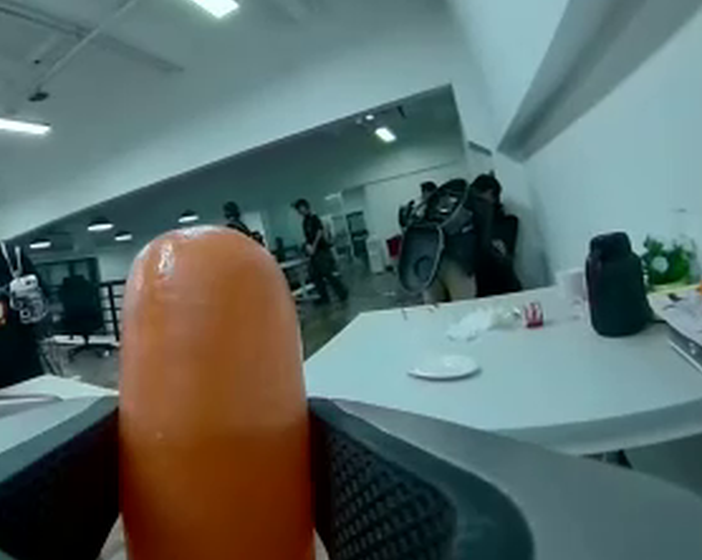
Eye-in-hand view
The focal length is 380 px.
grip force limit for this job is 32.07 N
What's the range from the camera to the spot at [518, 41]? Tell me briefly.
1.30 metres from the camera.
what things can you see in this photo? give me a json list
["rounded orange object", "gripper jaws", "white table", "white plate", "dark bottle-like container", "crumpled white material", "small red and white item", "green item", "office chair", "people", "ceiling lights"]
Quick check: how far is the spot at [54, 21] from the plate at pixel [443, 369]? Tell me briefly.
roughly 3.54 metres
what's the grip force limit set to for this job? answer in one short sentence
the grip force limit is 32.07 N.
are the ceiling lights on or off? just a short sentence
the ceiling lights are on.
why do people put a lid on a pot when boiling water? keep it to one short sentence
a lid traps heat so the water boils faster.
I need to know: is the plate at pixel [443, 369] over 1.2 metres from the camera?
Nope
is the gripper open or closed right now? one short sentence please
it's closed around a rounded orange object, so the jaws aren't touching each other.
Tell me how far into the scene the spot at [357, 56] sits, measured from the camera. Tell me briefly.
3.15 metres, roughly.
